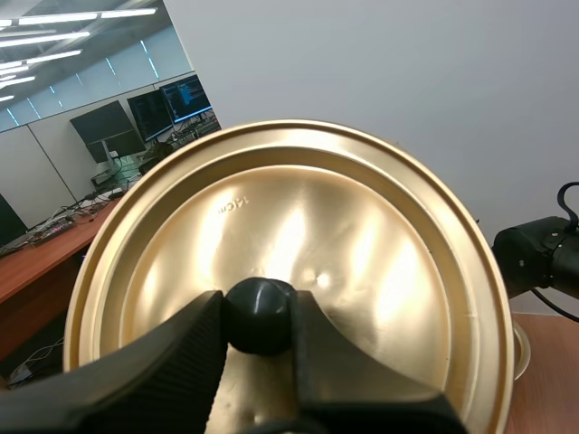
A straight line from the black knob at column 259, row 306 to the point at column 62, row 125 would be 10.0 ft long.
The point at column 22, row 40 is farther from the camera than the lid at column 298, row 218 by 10.5 ft.
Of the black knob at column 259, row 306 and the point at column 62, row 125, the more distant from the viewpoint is the point at column 62, row 125.
